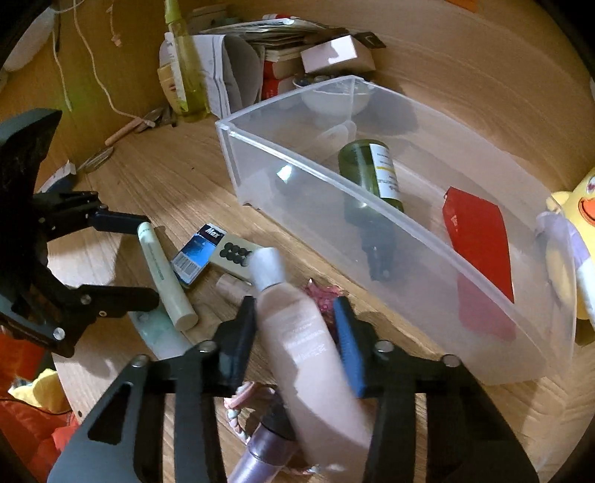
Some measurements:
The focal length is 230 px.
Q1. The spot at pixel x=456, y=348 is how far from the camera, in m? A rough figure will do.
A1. roughly 0.11 metres

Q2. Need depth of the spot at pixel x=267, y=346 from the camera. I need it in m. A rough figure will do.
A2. roughly 0.10 metres

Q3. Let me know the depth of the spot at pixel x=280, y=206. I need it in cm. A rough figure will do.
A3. roughly 15 centimetres

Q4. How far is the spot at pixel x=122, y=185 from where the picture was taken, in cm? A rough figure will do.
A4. roughly 23 centimetres

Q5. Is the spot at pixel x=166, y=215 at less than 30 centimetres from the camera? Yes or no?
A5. yes

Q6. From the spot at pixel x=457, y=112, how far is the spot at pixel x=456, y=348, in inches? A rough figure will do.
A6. roughly 11 inches

